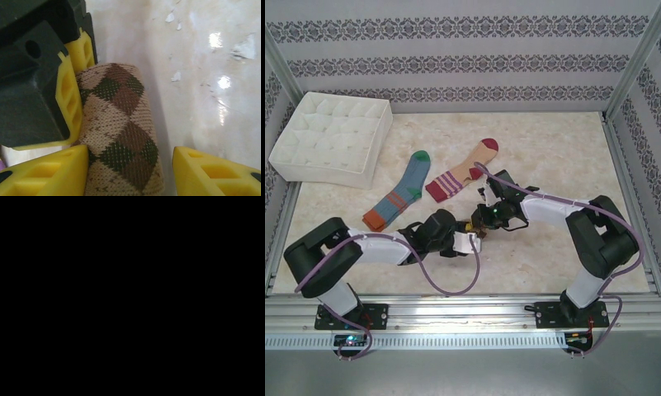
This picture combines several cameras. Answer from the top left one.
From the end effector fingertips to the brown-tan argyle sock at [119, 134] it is 1.5 centimetres.
